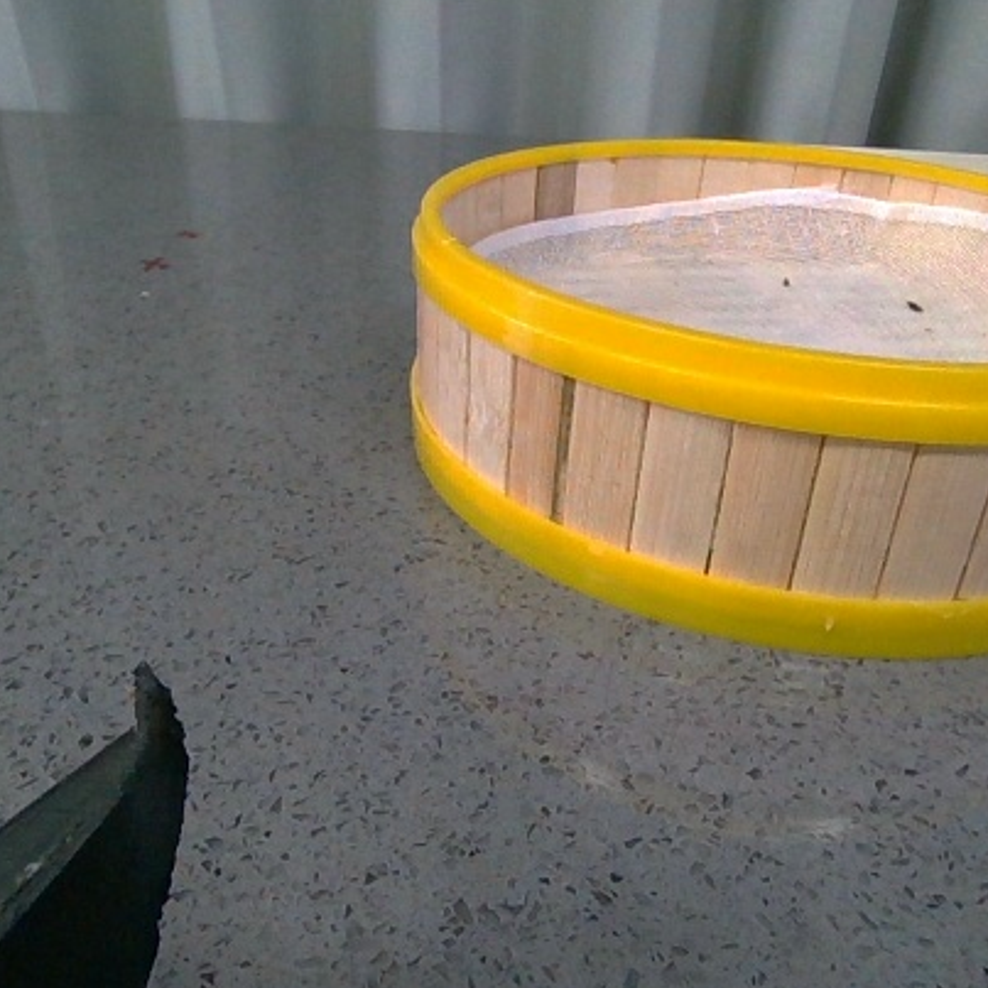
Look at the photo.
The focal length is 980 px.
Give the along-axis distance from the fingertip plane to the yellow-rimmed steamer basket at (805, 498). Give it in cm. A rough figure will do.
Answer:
10
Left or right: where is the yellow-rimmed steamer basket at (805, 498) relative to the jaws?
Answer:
right
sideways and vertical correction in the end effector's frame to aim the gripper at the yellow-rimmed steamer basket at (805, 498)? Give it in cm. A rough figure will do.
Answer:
right 5, down 2
